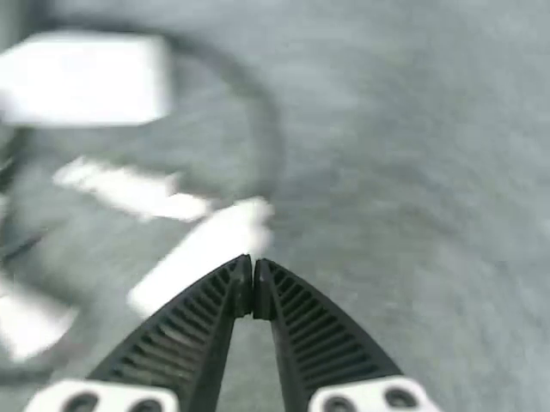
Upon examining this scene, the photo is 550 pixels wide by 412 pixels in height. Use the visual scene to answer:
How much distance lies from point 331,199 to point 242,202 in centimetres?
3.9

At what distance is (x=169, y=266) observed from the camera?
16.4cm

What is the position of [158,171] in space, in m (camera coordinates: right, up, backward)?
(-0.053, 0.015, -0.163)

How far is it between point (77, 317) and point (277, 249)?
87mm

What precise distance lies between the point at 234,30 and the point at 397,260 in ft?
0.40

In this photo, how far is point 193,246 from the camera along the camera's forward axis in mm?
165

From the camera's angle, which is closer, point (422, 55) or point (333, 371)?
point (333, 371)

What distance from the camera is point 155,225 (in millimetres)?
164

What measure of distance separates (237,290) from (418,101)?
0.12 meters

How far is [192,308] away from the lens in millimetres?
102

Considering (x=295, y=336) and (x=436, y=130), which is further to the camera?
(x=436, y=130)

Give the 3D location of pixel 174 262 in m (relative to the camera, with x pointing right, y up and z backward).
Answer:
(-0.047, -0.024, -0.165)

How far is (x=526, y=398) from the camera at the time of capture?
7.32 inches

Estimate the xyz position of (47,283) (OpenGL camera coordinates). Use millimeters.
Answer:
(-97, -32, -160)

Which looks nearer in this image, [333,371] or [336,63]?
[333,371]

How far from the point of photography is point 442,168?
0.578ft

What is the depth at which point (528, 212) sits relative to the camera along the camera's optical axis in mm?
182

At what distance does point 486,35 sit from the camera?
176 mm

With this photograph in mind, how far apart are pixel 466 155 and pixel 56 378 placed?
202 mm

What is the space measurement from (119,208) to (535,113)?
192 millimetres

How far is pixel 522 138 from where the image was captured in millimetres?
180
